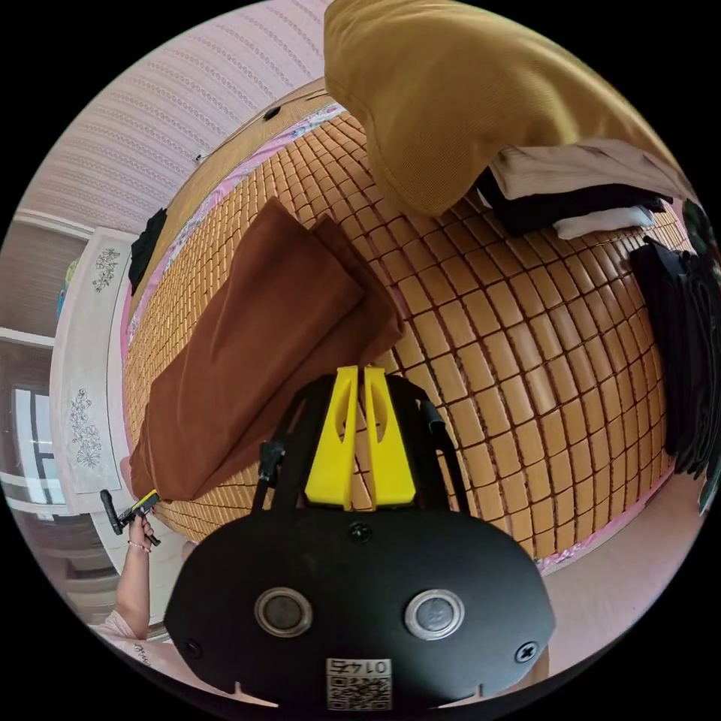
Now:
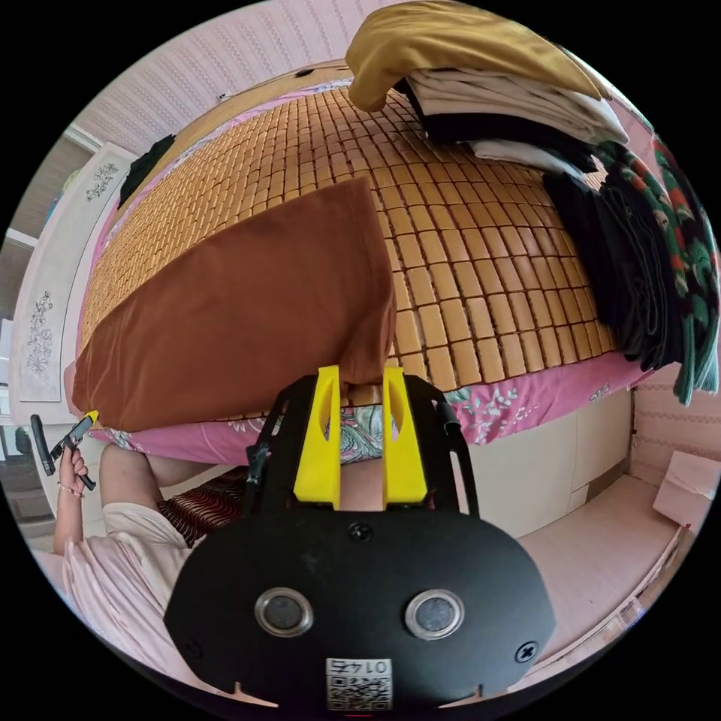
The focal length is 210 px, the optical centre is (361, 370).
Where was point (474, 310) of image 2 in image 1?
[552, 465]
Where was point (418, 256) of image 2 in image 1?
[501, 419]
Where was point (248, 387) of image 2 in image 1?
hidden
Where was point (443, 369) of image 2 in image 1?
[521, 521]
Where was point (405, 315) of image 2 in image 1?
[489, 486]
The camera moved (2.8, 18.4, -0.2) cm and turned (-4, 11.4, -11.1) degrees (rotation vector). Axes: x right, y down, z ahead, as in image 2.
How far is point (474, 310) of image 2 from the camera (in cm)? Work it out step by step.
Match in image 1: (552, 465)
Lens distortion: too large to triangulate
Depth: about 19.7 cm
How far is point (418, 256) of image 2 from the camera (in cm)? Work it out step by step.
Match in image 1: (501, 419)
Lens distortion: too large to triangulate
Depth: about 20.9 cm
